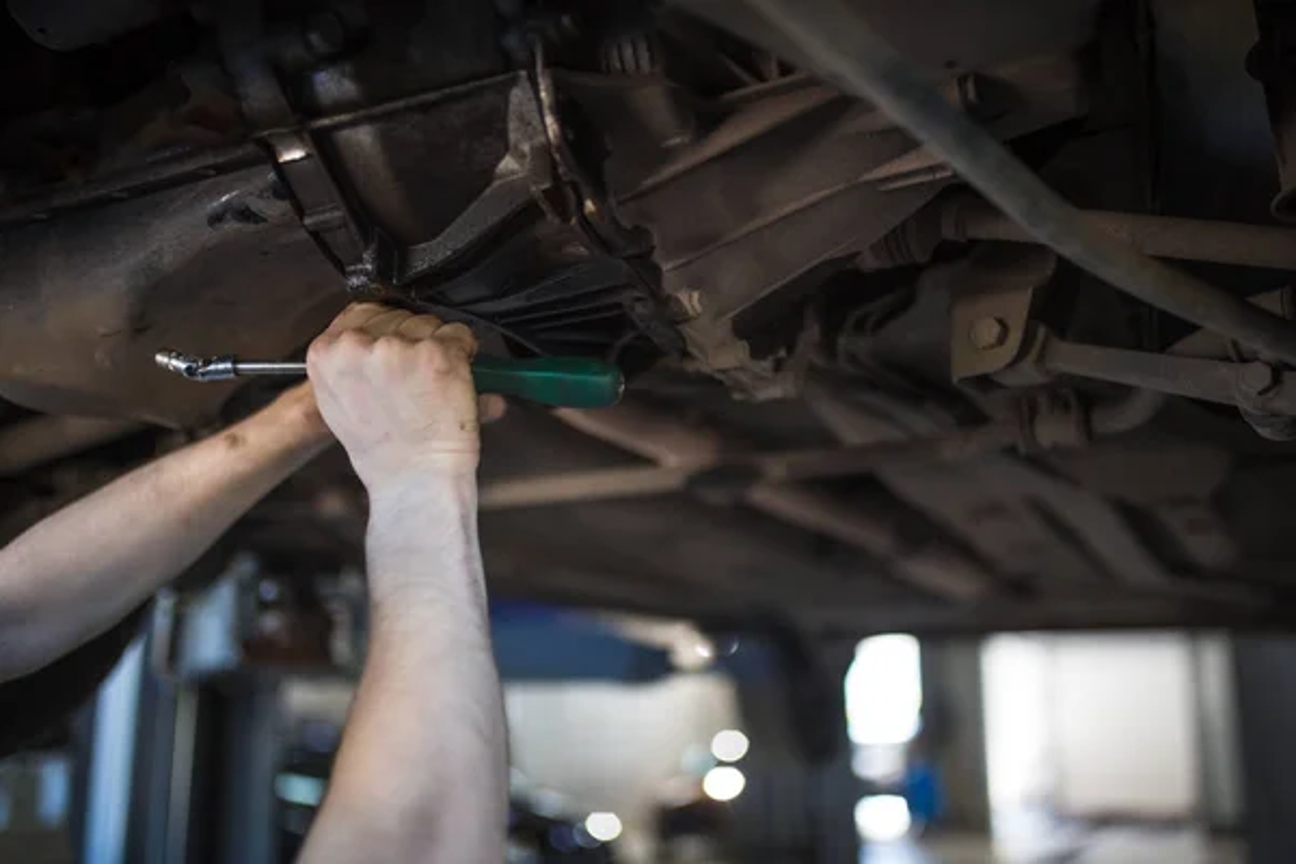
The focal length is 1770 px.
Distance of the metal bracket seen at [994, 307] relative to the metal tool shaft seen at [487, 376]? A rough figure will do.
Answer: Approximately 321 millimetres.
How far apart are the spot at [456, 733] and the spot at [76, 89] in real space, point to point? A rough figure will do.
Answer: Just about 479 millimetres.
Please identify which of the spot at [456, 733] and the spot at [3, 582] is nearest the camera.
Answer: The spot at [456, 733] is closest.
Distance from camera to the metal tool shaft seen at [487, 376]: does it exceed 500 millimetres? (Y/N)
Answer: Y
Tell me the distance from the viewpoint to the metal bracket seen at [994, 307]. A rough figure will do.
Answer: I'd estimate 1092 millimetres.
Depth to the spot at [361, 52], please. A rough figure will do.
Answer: Close to 946 millimetres.
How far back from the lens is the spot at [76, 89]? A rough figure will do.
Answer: 1082 millimetres.
